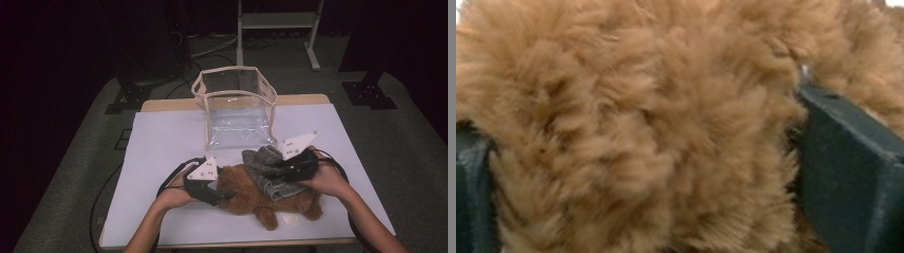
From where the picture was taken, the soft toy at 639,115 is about seven centimetres away.
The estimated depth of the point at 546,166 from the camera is seven centimetres.
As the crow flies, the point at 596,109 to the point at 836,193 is four centimetres.
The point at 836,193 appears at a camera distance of eight centimetres.
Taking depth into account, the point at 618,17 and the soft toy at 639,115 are two centimetres apart.
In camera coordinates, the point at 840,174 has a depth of eight centimetres.
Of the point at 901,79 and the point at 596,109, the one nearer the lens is the point at 596,109.
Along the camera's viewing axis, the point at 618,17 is eight centimetres out.
